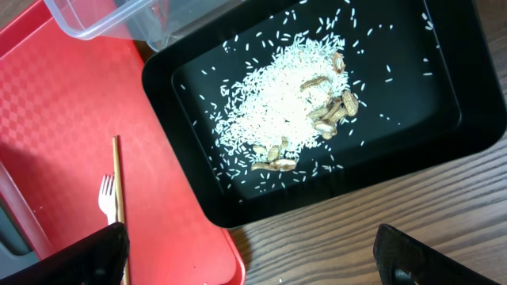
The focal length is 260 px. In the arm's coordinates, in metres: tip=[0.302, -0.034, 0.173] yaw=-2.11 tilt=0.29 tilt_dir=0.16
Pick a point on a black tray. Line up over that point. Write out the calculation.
Black tray: pixel (446, 106)
Where the gripper would land: (284, 140)
Error right in the picture ≈ 0.145 m
Error up in the picture ≈ 0.039 m
Picture right, in the arm's axes = (cos(yaw), sin(yaw)) = (cos(-2.11), sin(-2.11)) = (-0.513, -0.858)
Picture up, in the arm's axes = (-sin(yaw), cos(yaw)) = (0.858, -0.513)
Move = error right × picture right + error up × picture up = 0.145 × (-0.513, -0.858) + 0.039 × (0.858, -0.513) = (-0.041, -0.144) m
Goal = tip + move = (0.302, -0.034) + (-0.041, -0.144) = (0.261, -0.178) m
Distance to move = √((-0.041)² + (-0.144)²) = 0.150 m
Already lined up (within 0.02 m)? 0.150 ≥ 0.02, so no
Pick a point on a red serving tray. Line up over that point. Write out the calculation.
Red serving tray: pixel (74, 102)
Where the gripper would land: (284, 140)
Error right in the picture ≈ -0.260 m
Error up in the picture ≈ 0.035 m
Picture right, in the arm's axes = (cos(yaw), sin(yaw)) = (cos(-2.11), sin(-2.11)) = (-0.513, -0.858)
Picture up, in the arm's axes = (-sin(yaw), cos(yaw)) = (0.858, -0.513)
Move = error right × picture right + error up × picture up = -0.260 × (-0.513, -0.858) + 0.035 × (0.858, -0.513) = (0.163, 0.205) m
Goal = tip + move = (0.302, -0.034) + (0.163, 0.205) = (0.465, 0.171) m
Distance to move = √(0.163² + 0.205²) = 0.262 m
Already lined up (within 0.02 m)? 0.262 ≥ 0.02, so no
